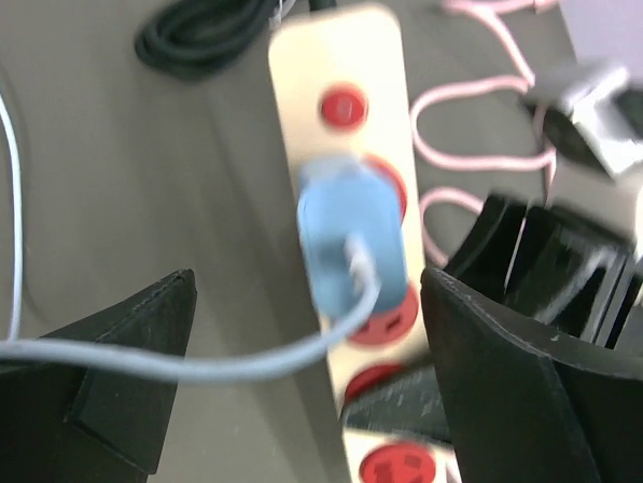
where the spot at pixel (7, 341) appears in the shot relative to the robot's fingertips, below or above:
Below
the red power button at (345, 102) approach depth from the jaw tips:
4.2 centimeters
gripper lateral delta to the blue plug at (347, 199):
1.1 centimeters right
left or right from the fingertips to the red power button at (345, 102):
Right
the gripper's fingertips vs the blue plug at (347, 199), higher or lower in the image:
Lower
